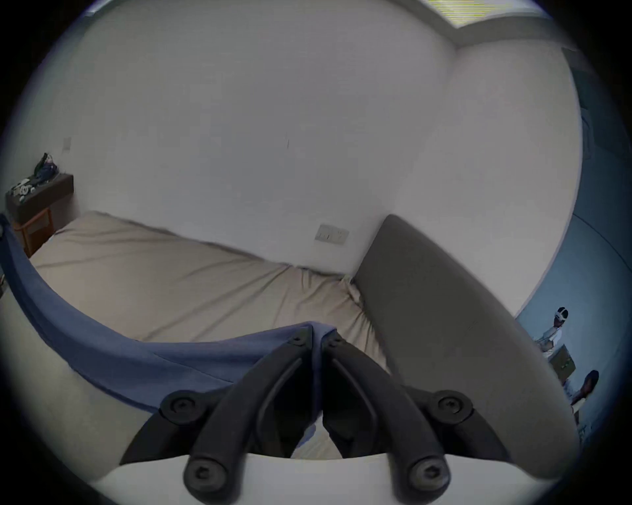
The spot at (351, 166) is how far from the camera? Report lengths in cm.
Estimated at 86.5 cm.
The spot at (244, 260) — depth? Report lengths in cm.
95.9 cm.
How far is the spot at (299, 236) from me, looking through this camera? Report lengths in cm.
102.6 cm.
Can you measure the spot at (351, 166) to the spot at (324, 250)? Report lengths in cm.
I get 49.1 cm.
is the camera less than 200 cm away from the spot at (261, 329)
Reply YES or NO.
YES
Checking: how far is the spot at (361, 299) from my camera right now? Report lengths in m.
1.010 m from the camera.
